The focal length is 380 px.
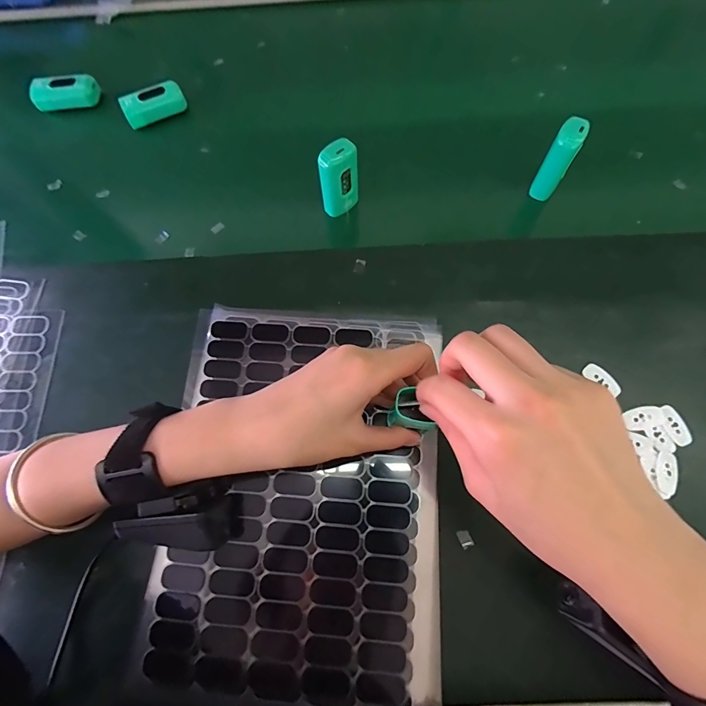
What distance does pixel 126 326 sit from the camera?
330 mm

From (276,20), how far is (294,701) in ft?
2.264

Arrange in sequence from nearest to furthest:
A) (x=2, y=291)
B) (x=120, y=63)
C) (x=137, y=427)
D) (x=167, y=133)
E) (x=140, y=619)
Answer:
(x=137, y=427)
(x=140, y=619)
(x=2, y=291)
(x=167, y=133)
(x=120, y=63)

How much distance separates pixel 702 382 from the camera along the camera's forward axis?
0.299m

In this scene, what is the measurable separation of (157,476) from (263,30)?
1.776 feet

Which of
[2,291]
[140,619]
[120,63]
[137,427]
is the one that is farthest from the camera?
[120,63]

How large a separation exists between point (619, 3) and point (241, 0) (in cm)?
48.0

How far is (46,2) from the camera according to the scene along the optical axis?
483 millimetres

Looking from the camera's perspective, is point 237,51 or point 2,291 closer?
point 2,291

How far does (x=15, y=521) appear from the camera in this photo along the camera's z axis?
0.769 ft

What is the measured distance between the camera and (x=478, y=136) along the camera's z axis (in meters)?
0.429

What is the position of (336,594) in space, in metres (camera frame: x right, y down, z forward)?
(-0.011, 0.163, 0.254)

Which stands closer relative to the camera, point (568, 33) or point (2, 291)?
point (2, 291)

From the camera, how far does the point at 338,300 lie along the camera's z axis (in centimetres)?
33.3

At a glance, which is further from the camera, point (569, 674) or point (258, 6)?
point (258, 6)

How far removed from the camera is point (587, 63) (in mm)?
443

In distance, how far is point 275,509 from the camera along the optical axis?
0.273 metres

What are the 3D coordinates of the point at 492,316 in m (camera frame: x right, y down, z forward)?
(0.117, -0.031, 0.315)

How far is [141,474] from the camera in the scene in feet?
0.691

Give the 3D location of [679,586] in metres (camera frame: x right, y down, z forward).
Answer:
(0.134, 0.096, 0.155)

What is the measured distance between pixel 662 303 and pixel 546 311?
9.6 centimetres

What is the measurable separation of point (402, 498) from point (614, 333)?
22.1cm

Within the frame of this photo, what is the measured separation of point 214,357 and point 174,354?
0.117 feet
